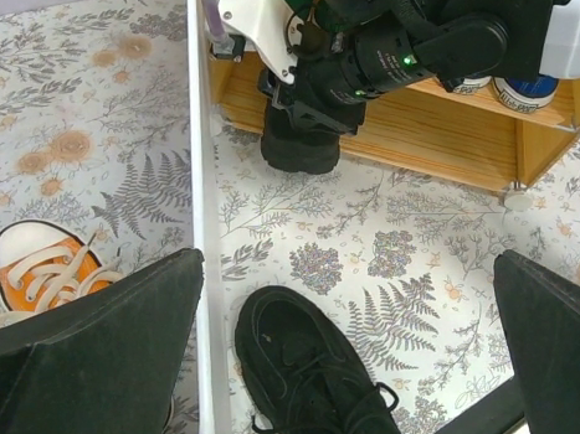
If the photo were rotated 180 degrees, which side of the orange shoe @ [45, 267] would the black shoe @ [307, 378] be on, right or left?
left
Viewing this photo the right way up, on which side of the black shoe @ [307, 378] does the orange shoe @ [45, 267] appear: left or right?
left
